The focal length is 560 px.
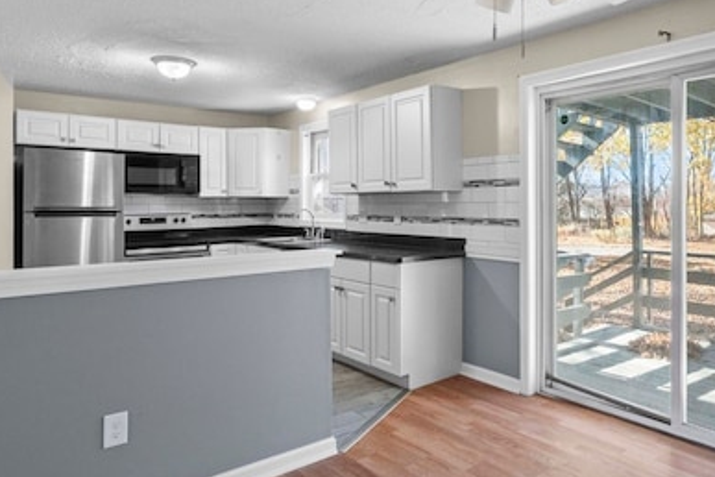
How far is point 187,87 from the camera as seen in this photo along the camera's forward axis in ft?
16.2

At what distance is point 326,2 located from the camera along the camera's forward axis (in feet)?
9.23

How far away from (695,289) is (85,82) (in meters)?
4.63

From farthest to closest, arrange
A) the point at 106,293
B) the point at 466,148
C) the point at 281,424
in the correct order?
the point at 466,148 > the point at 281,424 > the point at 106,293

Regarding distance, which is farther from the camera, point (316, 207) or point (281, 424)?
point (316, 207)

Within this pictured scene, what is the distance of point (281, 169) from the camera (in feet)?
19.4

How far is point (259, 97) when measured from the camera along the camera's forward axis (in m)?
5.30

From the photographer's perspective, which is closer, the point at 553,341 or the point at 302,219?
the point at 553,341

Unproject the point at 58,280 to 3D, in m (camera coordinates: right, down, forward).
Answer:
(-1.02, 0.14, 2.12)

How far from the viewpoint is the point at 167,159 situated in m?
5.53

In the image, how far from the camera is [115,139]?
5277 mm

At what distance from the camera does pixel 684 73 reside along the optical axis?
2.60 meters

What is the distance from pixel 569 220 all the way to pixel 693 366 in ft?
3.49

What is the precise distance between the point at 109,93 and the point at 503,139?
11.7ft

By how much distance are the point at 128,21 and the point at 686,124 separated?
302 centimetres

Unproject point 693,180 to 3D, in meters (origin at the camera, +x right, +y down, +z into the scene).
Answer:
(1.70, -0.29, 2.63)

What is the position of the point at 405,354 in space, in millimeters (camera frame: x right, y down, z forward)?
(323, 730, 3627)

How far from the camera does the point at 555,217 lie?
3398mm

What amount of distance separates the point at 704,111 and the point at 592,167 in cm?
73

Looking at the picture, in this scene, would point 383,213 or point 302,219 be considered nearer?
point 383,213

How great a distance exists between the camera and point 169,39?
11.7ft

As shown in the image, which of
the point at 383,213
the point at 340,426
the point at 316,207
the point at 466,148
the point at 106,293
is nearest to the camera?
the point at 106,293

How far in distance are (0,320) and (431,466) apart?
5.88 feet
